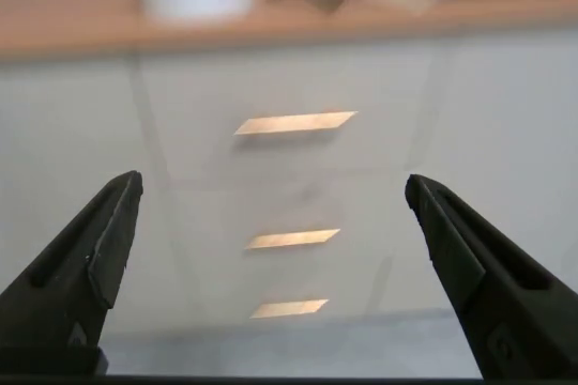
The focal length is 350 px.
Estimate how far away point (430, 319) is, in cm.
95.1
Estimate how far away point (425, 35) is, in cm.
45.3
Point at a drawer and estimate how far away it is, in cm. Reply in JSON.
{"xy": [208, 89], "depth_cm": 47.4}
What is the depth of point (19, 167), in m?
0.519
